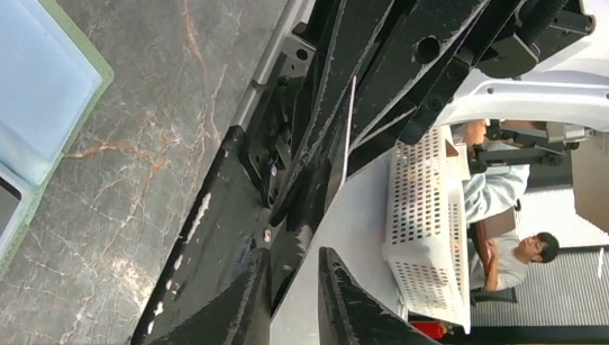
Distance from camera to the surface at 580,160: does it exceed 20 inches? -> Yes
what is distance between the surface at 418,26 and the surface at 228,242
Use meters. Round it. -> 0.24 meters
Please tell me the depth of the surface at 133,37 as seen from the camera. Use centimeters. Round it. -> 30 centimeters
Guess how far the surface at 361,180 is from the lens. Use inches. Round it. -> 28 inches
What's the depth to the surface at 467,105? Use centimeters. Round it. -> 41 centimeters
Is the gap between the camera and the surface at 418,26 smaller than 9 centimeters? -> No
